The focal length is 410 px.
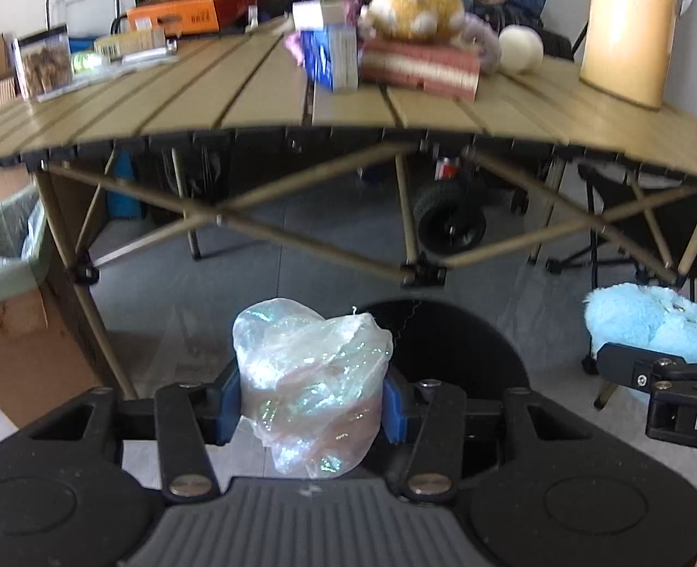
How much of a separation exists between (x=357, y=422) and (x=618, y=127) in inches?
14.82

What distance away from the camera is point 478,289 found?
888 millimetres

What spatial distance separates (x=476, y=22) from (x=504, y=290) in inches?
24.80

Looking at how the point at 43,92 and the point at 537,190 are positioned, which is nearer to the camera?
the point at 537,190

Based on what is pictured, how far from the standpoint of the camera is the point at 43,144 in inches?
9.36

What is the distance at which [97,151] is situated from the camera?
237mm

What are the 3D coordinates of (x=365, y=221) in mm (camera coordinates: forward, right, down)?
(1073, 46, -163)

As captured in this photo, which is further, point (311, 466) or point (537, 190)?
point (537, 190)

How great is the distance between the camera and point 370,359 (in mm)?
125

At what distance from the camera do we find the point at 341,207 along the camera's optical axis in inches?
44.18

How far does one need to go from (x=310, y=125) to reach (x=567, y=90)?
372mm

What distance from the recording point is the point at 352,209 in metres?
1.117

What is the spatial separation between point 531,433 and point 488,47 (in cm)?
45.2

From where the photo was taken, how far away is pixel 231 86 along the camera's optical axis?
323 mm

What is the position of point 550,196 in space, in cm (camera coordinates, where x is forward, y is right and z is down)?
(35.7, 19.8, -8.2)

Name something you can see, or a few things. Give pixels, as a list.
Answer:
- crumpled clear plastic bag [311, 382]

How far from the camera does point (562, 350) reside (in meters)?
0.755
